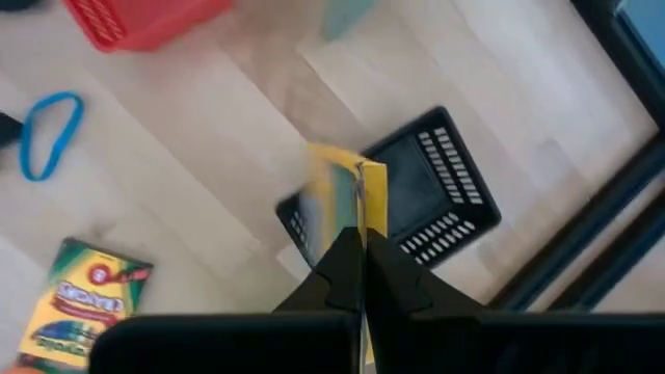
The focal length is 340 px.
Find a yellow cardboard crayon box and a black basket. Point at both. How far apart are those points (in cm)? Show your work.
Yellow cardboard crayon box: pixel (88, 299), depth ≈ 27.4 cm
Black basket: pixel (442, 207), depth ≈ 32.7 cm
Gap across the image ≈ 31.5 cm
Depth gap = 32.7 - 27.4 = 5.3 cm
Total distance = √(gap across the image² + depth gap²) = √(31.5² + 5.3²) = 31.9 cm
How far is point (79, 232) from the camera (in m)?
0.280
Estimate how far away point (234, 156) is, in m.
0.296
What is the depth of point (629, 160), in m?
0.358
